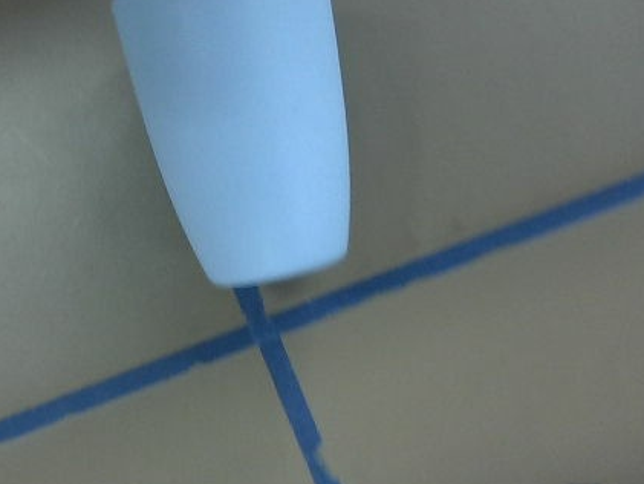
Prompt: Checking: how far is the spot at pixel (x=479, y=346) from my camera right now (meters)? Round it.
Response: About 0.30m from the camera.

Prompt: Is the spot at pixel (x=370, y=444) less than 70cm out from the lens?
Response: yes

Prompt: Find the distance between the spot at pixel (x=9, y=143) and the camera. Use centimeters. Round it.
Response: Roughly 30cm from the viewpoint.

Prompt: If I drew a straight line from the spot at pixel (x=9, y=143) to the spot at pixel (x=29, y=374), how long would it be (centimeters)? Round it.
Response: About 10cm, straight-line.

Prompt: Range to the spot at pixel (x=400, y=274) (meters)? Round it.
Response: It's roughly 0.30m from the lens.

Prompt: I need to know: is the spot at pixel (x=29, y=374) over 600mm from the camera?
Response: no

